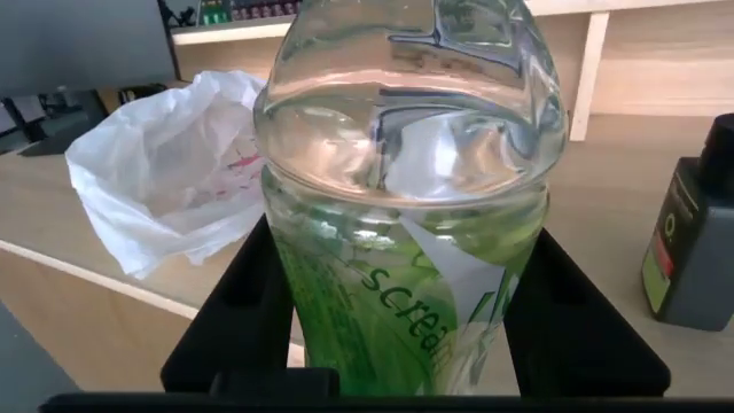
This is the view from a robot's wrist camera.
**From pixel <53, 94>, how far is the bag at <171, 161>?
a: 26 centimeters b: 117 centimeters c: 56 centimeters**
c

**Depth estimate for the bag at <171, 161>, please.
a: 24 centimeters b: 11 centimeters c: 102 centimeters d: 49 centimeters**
d

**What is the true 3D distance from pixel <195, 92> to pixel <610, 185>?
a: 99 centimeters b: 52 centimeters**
b

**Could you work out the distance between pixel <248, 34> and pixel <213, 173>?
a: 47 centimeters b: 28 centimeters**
b

